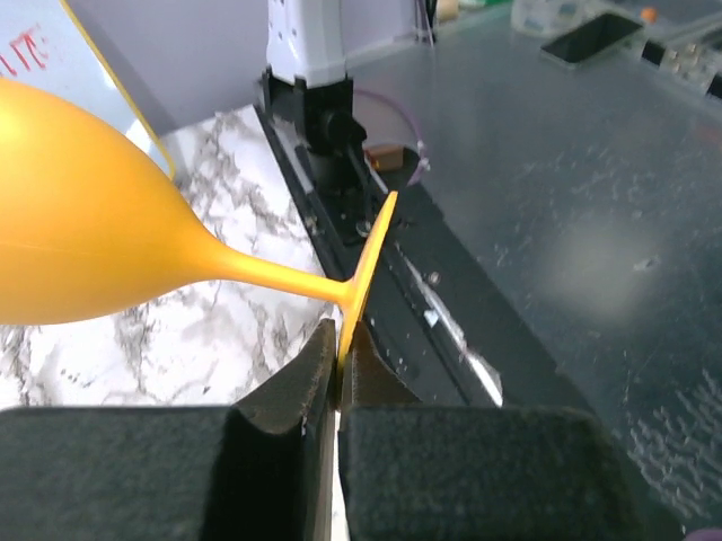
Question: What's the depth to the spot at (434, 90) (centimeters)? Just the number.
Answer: 64.1

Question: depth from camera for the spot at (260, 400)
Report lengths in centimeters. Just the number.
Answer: 8.2

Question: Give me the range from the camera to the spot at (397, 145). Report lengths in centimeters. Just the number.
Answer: 56.7

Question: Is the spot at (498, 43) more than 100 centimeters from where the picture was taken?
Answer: no

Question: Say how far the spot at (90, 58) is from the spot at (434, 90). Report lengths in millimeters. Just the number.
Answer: 442

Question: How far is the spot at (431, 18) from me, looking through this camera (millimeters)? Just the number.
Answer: 715

